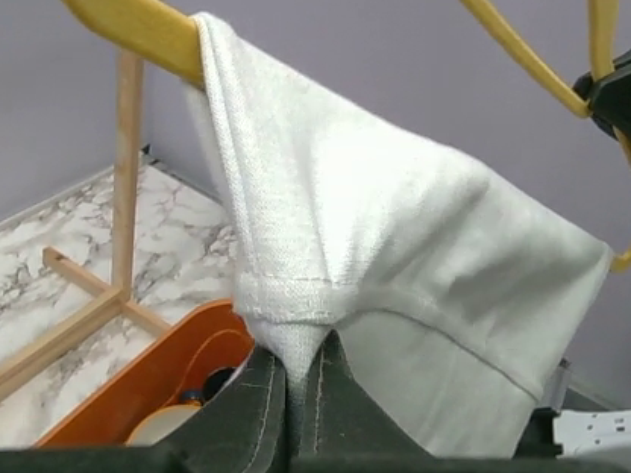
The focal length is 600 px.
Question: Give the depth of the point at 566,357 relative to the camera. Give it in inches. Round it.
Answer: 36 in

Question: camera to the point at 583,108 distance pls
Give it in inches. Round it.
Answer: 12 in

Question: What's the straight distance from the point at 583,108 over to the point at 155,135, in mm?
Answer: 936 mm

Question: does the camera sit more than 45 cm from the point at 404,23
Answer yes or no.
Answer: Yes

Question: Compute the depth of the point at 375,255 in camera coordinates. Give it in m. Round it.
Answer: 0.16 m

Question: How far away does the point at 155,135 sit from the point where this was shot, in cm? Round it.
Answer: 113 cm

